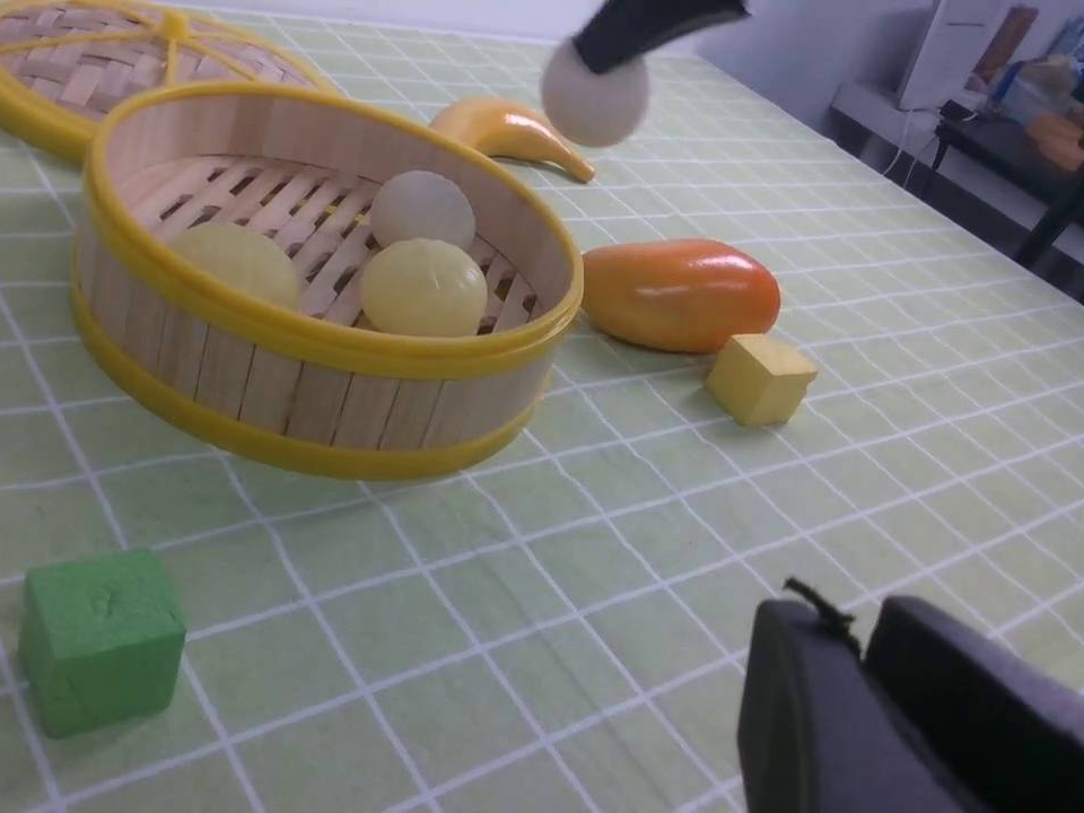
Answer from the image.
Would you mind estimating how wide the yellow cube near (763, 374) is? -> Probably around 4.9 centimetres.
